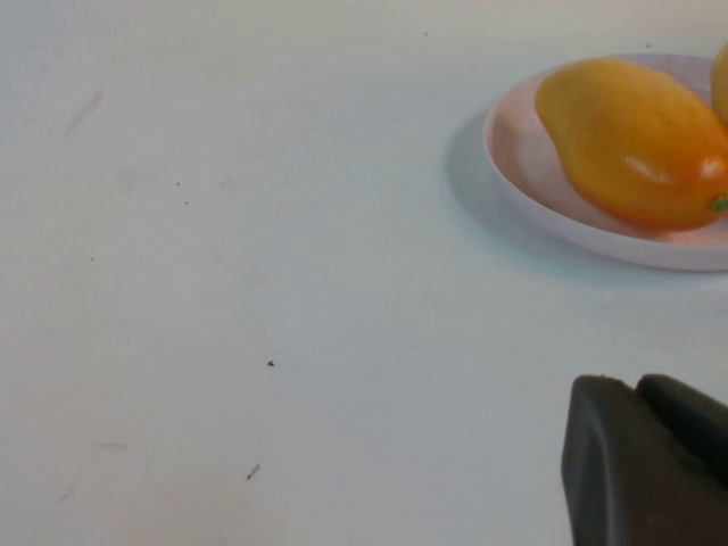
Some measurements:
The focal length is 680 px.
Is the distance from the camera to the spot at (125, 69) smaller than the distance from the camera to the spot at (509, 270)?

nope

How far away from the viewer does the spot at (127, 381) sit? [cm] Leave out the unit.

30.2

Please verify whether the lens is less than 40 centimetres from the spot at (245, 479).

yep

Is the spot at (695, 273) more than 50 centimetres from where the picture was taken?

nope

